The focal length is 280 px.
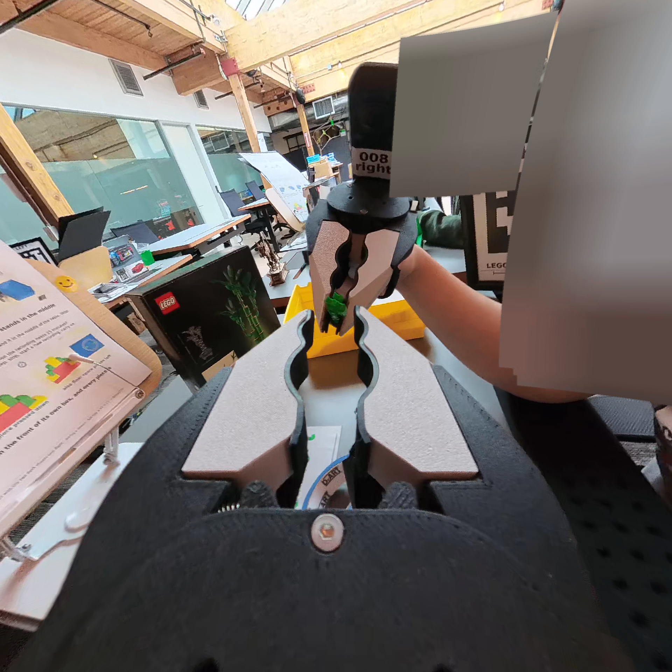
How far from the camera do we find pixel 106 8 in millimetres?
3762

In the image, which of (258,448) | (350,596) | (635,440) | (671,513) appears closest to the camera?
(350,596)

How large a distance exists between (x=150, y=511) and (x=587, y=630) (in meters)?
0.077

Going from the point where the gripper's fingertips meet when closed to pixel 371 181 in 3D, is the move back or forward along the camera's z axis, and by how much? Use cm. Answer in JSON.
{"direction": "forward", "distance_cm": 10.7}

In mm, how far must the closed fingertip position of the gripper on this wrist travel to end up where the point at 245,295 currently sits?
378

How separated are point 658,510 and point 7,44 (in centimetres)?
603.3

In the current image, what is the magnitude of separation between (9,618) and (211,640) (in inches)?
20.99

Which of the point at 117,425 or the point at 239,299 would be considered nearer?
the point at 117,425

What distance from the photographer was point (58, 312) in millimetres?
367

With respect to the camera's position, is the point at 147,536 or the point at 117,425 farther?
the point at 117,425

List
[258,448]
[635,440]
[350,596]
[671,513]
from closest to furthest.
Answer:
[350,596], [258,448], [671,513], [635,440]

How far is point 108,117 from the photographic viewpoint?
427.6 centimetres

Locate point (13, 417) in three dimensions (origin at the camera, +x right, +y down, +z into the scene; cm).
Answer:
(-34.5, 8.7, 30.2)

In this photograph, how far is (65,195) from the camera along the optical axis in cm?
361.8

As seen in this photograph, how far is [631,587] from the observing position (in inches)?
8.71

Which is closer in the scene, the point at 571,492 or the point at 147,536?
the point at 147,536

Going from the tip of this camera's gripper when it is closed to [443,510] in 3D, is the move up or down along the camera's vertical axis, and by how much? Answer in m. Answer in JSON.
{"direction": "down", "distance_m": 0.049}

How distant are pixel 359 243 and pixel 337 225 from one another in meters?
0.029

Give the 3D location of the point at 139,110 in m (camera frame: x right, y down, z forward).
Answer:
(-3.324, -3.809, 4.768)

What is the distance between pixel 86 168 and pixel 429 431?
18.693 feet

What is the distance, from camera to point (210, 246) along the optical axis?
2.547m

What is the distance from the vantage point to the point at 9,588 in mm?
346

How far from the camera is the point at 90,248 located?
5.198 ft

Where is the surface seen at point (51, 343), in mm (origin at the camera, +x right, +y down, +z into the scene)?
(-354, 9, 350)

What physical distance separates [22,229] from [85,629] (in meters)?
4.745

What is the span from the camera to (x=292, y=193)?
1375 mm

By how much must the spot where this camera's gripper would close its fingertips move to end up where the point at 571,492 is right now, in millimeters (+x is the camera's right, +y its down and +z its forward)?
(237, 172, 131)
